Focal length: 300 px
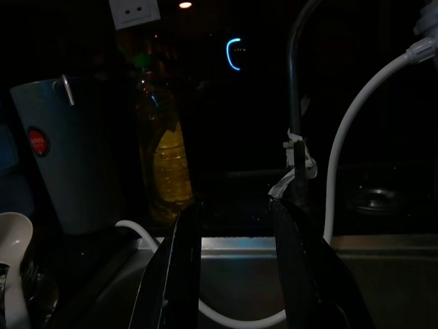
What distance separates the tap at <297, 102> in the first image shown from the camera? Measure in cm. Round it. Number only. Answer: 41
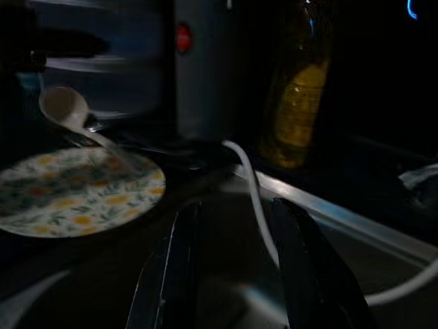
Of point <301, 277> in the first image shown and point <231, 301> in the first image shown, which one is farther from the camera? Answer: point <231, 301> in the first image shown
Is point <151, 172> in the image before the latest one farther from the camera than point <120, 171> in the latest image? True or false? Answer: True.
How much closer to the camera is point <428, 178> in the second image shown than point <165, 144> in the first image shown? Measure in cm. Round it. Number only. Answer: 13
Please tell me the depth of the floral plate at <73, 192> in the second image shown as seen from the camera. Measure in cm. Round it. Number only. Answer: 35
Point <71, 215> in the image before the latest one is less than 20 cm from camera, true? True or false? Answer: False.
